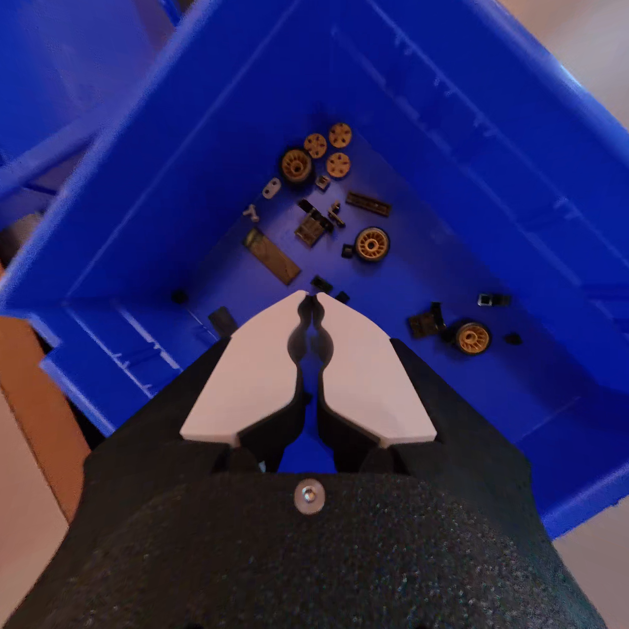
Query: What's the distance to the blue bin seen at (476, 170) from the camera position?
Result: 5.0 inches
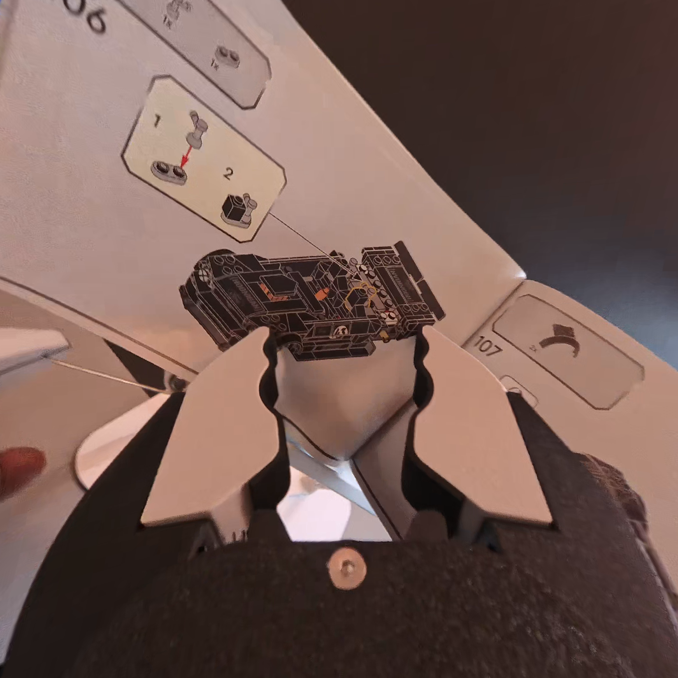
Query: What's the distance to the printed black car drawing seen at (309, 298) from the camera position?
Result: 4.9 inches
